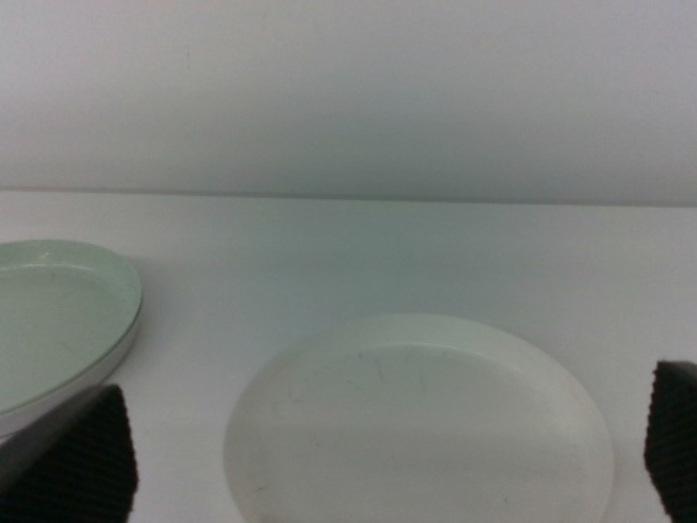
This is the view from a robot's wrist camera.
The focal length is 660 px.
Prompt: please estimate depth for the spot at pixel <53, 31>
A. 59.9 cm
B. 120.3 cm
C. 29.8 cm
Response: A.

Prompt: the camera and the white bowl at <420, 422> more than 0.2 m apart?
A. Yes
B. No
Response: A.

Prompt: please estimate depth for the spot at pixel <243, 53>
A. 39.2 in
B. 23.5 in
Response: B.

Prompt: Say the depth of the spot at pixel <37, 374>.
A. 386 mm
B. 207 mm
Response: A.

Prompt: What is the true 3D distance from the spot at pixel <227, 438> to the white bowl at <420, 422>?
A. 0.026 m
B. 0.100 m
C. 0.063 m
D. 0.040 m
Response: B.

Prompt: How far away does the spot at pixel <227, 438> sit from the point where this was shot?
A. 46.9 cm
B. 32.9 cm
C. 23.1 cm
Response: B.

